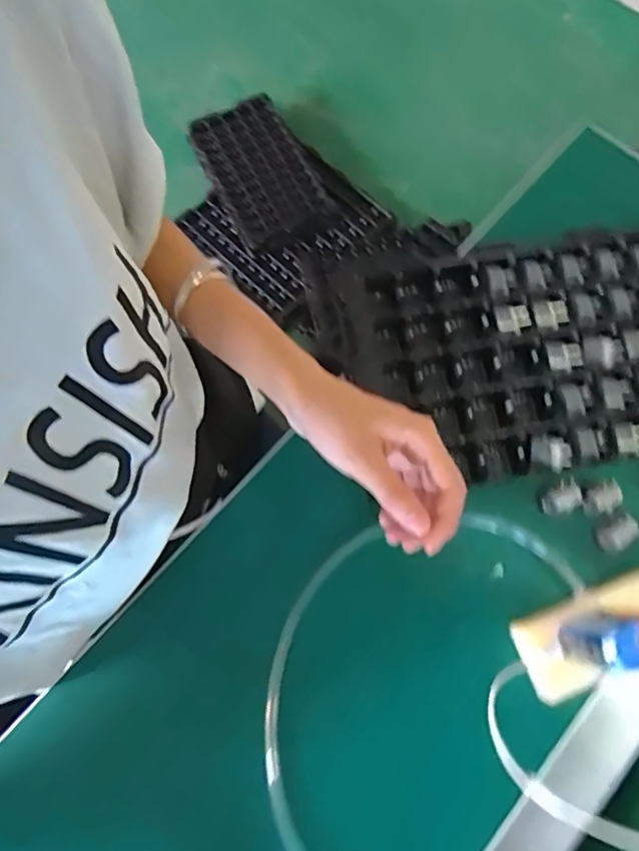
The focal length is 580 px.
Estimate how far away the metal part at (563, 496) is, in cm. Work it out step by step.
Edges: (538, 499), (583, 499)
Real size ≈ 3.4 cm
Size in the image = 583 − 538 = 45 px
Distance from the camera = focal length × real size ÷ size in the image = 580 × 3.4 ÷ 45 = 43.8 cm
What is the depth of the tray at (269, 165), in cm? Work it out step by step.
Edges: (227, 110), (297, 241)
Real size ≈ 35.4 cm
Size in the image = √((297 − 227)² + (241 − 110)²) = 149 px
Distance from the camera = focal length × real size ÷ size in the image = 580 × 35.4 ÷ 149 = 137.8 cm
